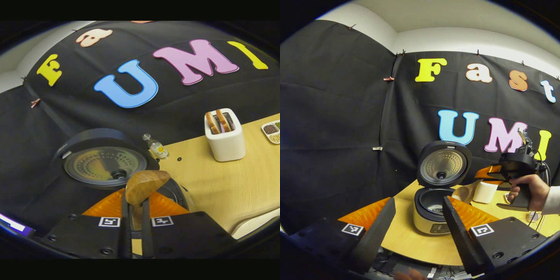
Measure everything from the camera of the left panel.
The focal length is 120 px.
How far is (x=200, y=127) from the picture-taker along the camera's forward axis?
62.9cm

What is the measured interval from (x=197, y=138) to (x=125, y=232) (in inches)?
25.45

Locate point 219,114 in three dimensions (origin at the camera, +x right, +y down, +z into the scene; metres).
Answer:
(0.276, -0.106, 0.325)

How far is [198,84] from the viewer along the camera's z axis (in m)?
0.459

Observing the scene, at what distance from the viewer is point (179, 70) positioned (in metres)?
0.434

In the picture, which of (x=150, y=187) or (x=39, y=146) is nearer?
(x=150, y=187)

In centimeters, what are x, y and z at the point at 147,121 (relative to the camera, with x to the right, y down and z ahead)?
(4.7, -13.0, 72.4)

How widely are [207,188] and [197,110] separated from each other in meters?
0.450

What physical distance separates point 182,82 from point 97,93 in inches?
19.58

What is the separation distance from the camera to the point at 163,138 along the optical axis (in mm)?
786

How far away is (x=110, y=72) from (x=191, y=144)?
0.622 meters

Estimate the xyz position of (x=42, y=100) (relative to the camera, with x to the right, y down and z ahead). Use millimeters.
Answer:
(-725, -370, 585)

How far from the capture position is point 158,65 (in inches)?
17.38

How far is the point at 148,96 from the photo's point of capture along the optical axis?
594mm

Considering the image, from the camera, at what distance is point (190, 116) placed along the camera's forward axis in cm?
60.6

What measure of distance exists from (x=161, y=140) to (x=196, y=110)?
340mm

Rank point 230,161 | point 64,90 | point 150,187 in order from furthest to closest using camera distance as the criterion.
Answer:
point 64,90
point 230,161
point 150,187

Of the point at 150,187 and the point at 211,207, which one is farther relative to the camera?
the point at 211,207

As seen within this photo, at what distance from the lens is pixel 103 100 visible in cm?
66.7

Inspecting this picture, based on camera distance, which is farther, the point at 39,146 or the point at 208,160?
the point at 39,146

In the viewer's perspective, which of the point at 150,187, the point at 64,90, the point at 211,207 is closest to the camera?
the point at 150,187

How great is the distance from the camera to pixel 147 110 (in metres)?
0.664

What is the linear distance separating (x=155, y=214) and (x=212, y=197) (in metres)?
0.340
